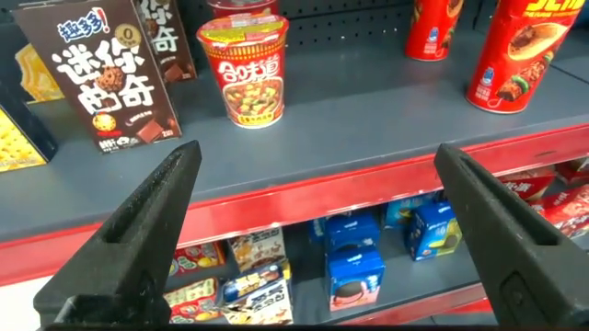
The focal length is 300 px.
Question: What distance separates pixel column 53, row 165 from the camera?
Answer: Depth: 321 mm.

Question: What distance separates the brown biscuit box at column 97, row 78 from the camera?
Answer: Depth: 277 mm.

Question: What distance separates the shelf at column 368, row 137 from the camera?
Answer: Depth: 338 mm.

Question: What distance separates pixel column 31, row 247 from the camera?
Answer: Depth: 254 mm.

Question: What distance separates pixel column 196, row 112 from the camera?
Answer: Depth: 384 mm.

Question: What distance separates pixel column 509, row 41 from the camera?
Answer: Depth: 315 mm.

